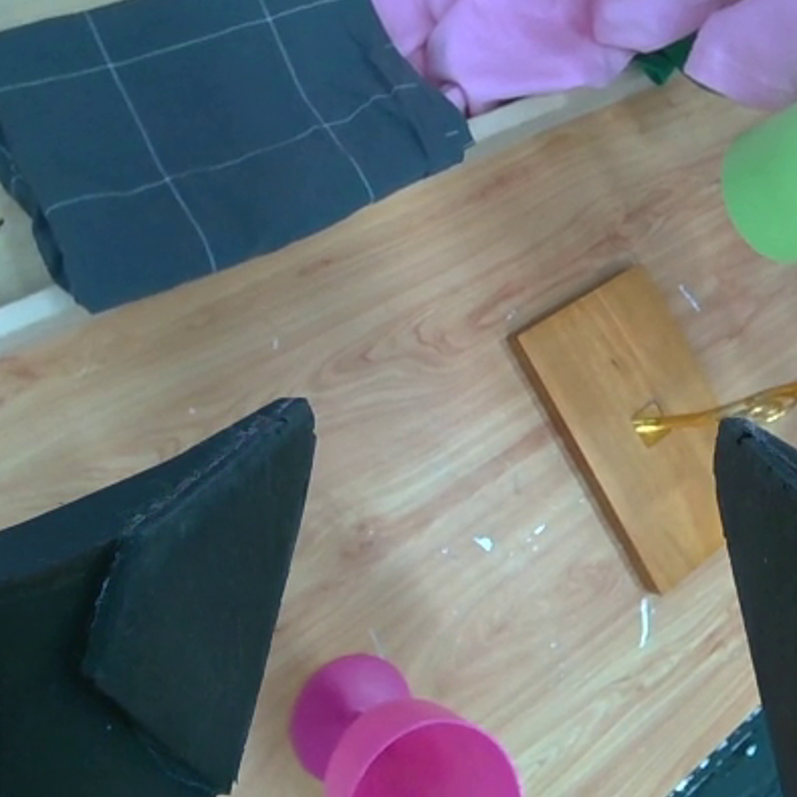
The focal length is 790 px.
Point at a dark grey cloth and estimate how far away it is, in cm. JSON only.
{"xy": [182, 130], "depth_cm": 45.7}
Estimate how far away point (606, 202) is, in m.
0.62
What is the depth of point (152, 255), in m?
0.41
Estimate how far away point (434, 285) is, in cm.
55.2
